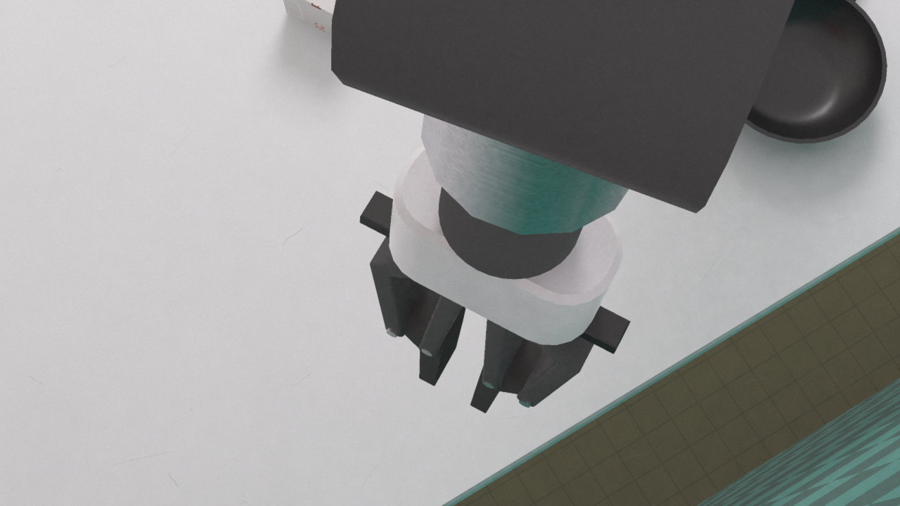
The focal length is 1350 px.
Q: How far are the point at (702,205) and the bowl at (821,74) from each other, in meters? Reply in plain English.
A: distance from the point at (702,205) to the bowl at (821,74) is roughly 0.640 m
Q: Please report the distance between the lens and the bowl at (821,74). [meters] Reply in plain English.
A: The camera is separated from the bowl at (821,74) by 0.885 m.
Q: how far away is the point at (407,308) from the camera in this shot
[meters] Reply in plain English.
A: The depth of the point at (407,308) is 0.499 m.
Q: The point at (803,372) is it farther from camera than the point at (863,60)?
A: Yep
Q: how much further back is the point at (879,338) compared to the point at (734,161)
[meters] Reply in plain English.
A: From the camera, the point at (879,338) is more distant than the point at (734,161) by 0.684 m.
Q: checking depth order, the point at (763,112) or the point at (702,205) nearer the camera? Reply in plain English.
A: In this photo, of the point at (763,112) and the point at (702,205), the one closer to the camera is the point at (702,205).
